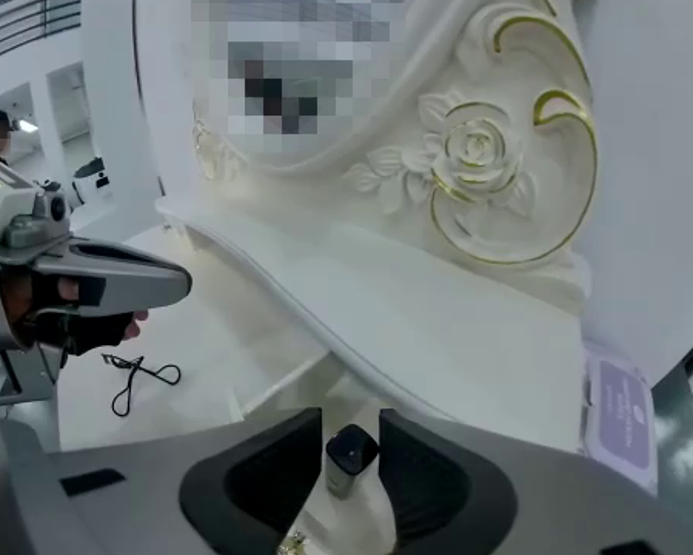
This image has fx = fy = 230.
Question: Find the distance between pixel (402, 90) and the camera. A rough figure will do.
Answer: It's 15 centimetres away.

Question: Find the distance between pixel (431, 85) and the camera. A rough figure will do.
Answer: It's 14 centimetres away.

Question: Find the distance between pixel (436, 225) and the camera. A rough figure will do.
Answer: It's 19 centimetres away.

Question: Find the distance between pixel (507, 113) and the camera. A rough figure will do.
Answer: It's 12 centimetres away.

Question: Find the distance between pixel (488, 313) and the camera. A rough figure will do.
Answer: It's 15 centimetres away.

Question: Find the distance between pixel (331, 372) and the camera. A rough figure will do.
Answer: It's 17 centimetres away.

Question: What distance separates pixel (310, 153) from the camera? A rough figure will do.
Answer: 24 centimetres.

